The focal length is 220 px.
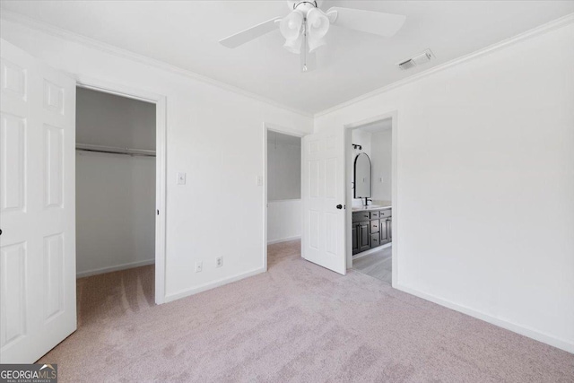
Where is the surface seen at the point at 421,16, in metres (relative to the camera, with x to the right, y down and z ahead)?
(0.93, -1.21, 1.54)

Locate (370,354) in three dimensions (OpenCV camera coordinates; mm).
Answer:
(577, 1122, 1533)

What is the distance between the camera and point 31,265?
1415 mm

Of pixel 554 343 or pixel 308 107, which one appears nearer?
pixel 554 343

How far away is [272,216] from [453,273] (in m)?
3.21

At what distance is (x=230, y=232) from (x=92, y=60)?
2.01 meters

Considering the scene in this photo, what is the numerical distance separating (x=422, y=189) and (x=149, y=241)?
3.64m

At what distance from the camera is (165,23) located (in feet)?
5.33

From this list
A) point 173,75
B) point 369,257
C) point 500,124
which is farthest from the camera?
point 369,257

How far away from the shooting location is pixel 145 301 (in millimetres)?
2209

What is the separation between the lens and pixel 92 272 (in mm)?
2855

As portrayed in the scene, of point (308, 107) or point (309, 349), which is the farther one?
point (308, 107)

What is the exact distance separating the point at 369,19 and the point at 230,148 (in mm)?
1859

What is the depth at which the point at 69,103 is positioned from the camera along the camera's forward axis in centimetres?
168

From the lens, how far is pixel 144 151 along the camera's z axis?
3.13 meters

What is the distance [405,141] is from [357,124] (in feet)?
2.30

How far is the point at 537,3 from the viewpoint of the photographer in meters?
1.43

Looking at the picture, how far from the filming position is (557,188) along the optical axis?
1.61m

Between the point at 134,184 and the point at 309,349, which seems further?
the point at 134,184

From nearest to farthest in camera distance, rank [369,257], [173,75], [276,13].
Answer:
1. [276,13]
2. [173,75]
3. [369,257]

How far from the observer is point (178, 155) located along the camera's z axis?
2.26 m

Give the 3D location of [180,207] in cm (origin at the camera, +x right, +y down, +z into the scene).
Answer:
(-109, 17, 228)

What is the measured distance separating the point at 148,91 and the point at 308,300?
2561 mm
